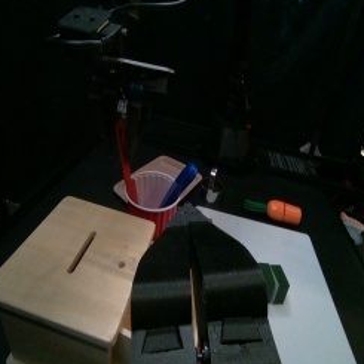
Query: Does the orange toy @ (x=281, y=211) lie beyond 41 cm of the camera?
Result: Yes.
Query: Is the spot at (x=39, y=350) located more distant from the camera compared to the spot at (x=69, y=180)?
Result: No.
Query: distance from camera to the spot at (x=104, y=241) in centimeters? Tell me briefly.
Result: It's about 31.3 cm away.
